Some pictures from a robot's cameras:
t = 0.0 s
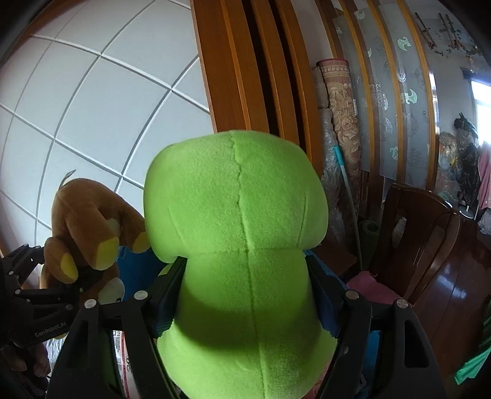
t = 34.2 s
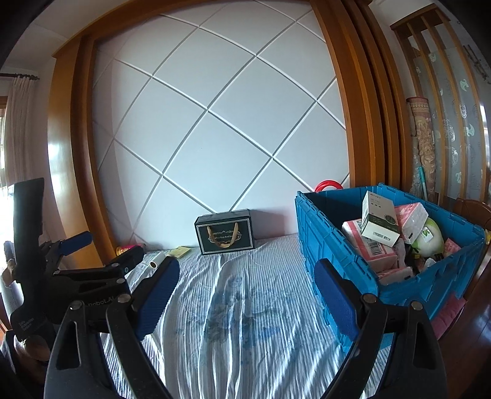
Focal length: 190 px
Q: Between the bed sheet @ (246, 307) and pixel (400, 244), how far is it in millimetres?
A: 495 mm.
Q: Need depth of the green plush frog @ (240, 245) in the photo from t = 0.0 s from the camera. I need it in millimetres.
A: 93 mm.
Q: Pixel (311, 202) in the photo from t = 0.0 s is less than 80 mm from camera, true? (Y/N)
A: N.
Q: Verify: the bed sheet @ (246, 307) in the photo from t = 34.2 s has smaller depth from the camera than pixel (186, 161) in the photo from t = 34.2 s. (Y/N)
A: Y.
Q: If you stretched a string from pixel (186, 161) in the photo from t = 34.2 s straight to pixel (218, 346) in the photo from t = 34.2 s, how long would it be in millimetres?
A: 852 mm.
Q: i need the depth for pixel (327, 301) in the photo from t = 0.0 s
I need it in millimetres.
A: 77 mm.
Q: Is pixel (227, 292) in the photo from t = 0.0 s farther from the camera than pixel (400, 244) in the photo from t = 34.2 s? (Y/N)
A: N.
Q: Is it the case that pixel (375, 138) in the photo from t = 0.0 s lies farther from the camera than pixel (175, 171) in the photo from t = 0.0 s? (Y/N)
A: Y.
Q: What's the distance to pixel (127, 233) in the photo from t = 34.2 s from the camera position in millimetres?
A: 1038 mm.
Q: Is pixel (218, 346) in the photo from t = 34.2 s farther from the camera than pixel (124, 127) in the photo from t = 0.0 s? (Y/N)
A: N.
